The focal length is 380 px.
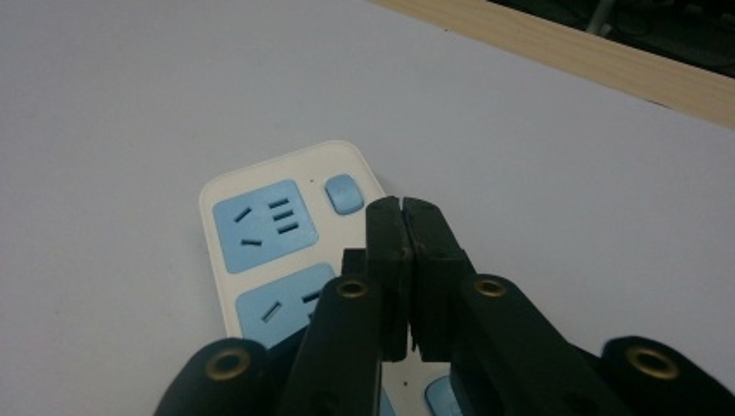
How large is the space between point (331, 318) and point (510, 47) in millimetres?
257

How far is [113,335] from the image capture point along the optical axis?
0.480ft

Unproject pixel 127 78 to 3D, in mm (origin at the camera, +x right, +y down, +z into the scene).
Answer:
(-157, -85, 245)

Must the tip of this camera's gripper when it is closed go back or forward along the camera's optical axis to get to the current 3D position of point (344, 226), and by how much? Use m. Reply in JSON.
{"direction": "forward", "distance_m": 0.028}

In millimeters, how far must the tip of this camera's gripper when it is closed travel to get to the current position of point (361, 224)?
31

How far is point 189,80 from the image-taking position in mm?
242

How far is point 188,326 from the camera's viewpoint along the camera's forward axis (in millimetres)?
148

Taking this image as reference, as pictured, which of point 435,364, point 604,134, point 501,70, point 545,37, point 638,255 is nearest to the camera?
point 435,364

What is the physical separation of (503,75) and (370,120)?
0.309ft

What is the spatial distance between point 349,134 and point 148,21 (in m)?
0.20

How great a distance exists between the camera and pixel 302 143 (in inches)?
8.13

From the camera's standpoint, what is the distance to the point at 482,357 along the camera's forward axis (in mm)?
61

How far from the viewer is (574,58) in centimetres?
25.2

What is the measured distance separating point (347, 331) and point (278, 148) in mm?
158

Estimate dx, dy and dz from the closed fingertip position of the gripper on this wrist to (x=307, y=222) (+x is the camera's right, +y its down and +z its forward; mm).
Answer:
(-31, -3, 29)

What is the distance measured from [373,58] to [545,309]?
0.615ft

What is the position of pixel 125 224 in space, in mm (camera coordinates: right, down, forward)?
(-114, 7, 177)

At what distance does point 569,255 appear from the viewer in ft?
0.54

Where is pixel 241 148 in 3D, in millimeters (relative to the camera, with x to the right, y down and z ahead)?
(-68, -33, 205)

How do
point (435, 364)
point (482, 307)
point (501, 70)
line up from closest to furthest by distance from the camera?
point (482, 307), point (435, 364), point (501, 70)

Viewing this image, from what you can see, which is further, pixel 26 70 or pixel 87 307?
pixel 26 70

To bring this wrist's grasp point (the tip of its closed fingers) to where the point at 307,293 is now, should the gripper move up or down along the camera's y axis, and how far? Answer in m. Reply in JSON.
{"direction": "down", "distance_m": 0.020}

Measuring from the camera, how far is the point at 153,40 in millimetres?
272

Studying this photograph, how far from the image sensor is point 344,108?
0.733ft

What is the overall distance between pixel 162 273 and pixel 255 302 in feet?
0.21

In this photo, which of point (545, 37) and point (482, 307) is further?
point (545, 37)

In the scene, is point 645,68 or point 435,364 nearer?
point 435,364
